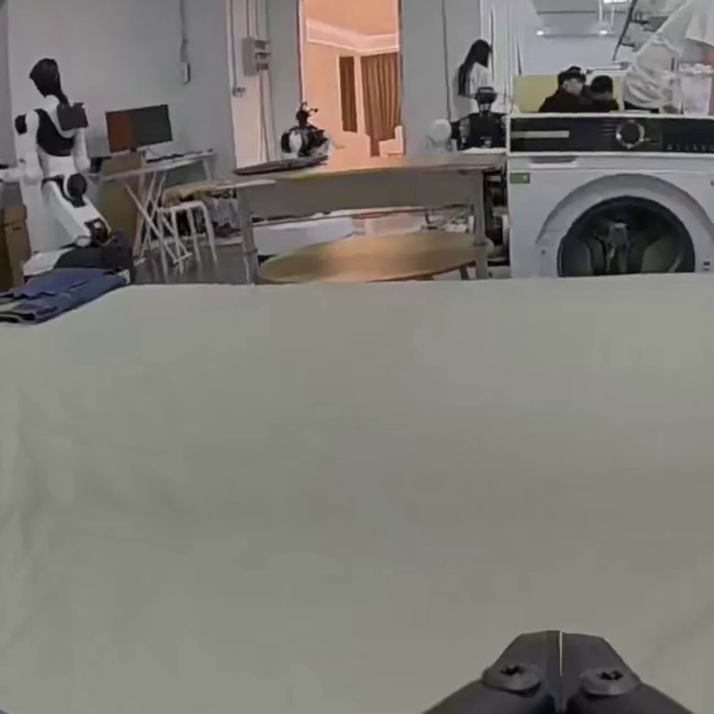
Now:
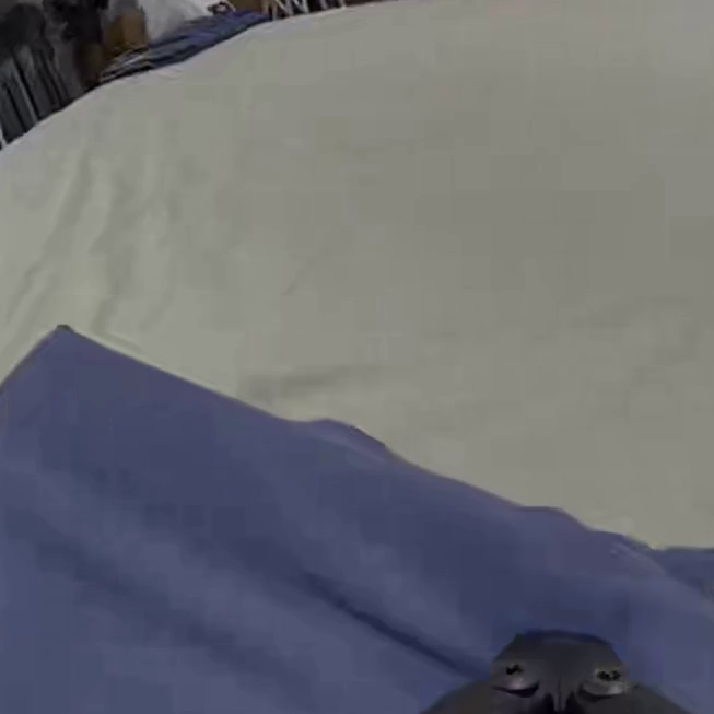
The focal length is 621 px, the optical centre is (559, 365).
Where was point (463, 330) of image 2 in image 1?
[215, 702]
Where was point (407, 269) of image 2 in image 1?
[186, 643]
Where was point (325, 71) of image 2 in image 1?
[157, 389]
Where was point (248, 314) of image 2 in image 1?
[80, 661]
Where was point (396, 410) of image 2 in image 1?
out of view
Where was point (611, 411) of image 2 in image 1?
out of view
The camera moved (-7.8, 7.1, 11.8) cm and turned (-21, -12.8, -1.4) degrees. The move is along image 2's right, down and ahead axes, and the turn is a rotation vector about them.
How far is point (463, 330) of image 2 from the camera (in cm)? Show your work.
Same point in image 1: (215, 702)
Lens distortion: too large to triangulate
Depth ≈ 21.4 cm
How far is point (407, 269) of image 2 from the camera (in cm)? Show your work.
Same point in image 1: (186, 643)
Lens distortion: too large to triangulate
Depth ≈ 24.7 cm
